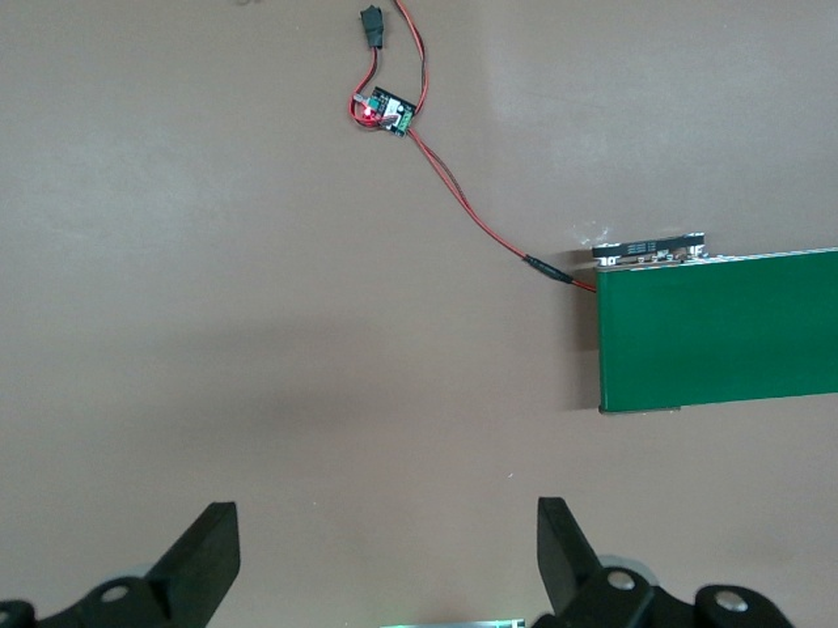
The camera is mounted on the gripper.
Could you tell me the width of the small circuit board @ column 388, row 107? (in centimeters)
3.5
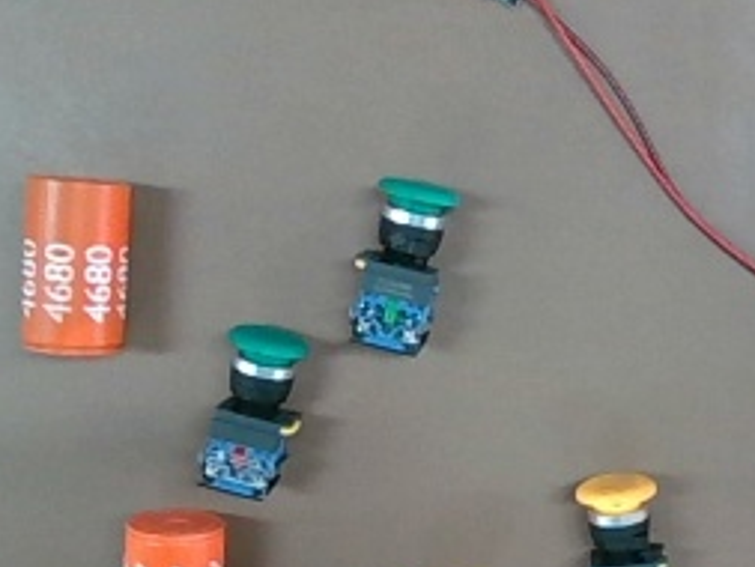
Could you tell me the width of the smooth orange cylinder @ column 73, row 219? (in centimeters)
4.4
